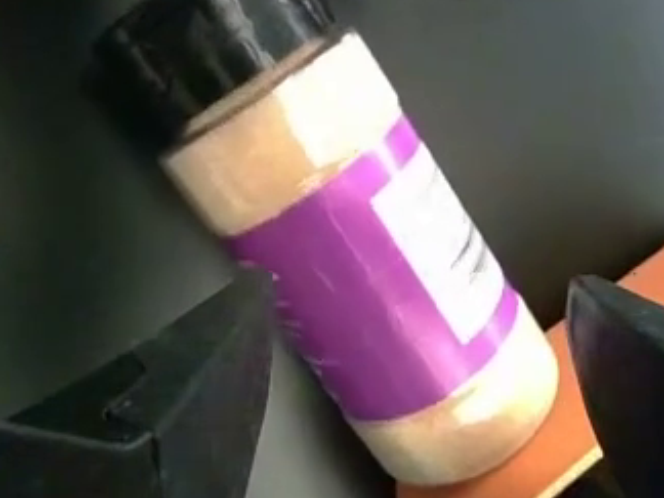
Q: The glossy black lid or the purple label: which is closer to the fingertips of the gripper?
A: the purple label
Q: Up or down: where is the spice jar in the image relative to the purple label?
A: up
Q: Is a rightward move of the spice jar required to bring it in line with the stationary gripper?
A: yes
